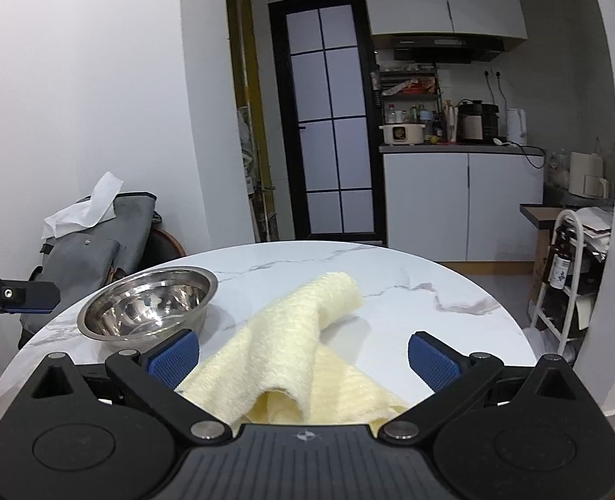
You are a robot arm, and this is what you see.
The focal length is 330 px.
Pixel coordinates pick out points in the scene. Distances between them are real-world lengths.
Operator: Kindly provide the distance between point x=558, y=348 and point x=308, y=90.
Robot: Just about 2.192 m.
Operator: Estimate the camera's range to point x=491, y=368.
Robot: I'd estimate 0.075 m.
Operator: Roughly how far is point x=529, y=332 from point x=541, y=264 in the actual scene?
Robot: 0.319 m
